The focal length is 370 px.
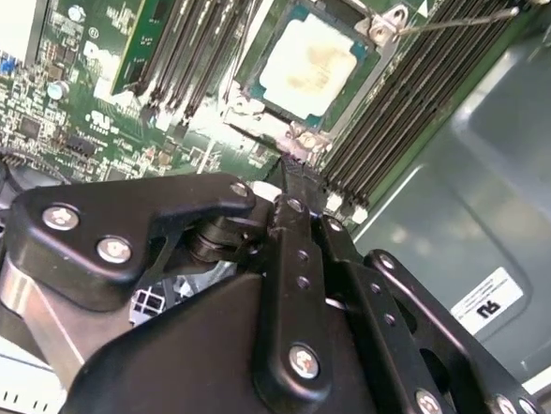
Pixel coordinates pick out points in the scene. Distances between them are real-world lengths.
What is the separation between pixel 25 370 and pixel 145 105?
178 mm

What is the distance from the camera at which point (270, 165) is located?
9.48 inches

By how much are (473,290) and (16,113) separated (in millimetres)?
266

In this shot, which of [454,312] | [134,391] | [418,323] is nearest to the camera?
[134,391]

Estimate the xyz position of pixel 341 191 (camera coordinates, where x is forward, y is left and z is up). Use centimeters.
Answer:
(24.0, -4.2, 1.0)

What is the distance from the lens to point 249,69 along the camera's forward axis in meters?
0.205

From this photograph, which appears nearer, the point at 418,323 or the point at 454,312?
the point at 418,323

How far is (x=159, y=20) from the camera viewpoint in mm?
180

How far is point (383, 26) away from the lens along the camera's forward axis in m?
0.191

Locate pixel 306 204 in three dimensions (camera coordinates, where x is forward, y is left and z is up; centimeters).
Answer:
(13.8, -1.2, 0.1)

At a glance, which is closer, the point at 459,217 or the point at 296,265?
the point at 296,265

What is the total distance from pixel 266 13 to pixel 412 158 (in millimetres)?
125

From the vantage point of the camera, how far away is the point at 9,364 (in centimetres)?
22.0

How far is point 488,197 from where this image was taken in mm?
178

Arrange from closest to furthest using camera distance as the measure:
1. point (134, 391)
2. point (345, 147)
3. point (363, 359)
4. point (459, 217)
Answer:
point (134, 391) < point (363, 359) < point (459, 217) < point (345, 147)

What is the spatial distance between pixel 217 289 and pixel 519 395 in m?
0.074

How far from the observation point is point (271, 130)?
0.223 metres

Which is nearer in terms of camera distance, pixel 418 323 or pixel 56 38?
pixel 418 323

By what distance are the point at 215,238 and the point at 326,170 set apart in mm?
145

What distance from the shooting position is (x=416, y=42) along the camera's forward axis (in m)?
0.201

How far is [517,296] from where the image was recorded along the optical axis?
0.144 metres

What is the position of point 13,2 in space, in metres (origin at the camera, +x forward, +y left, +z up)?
(0.180, 0.132, 0.103)

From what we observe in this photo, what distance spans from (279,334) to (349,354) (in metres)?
0.022
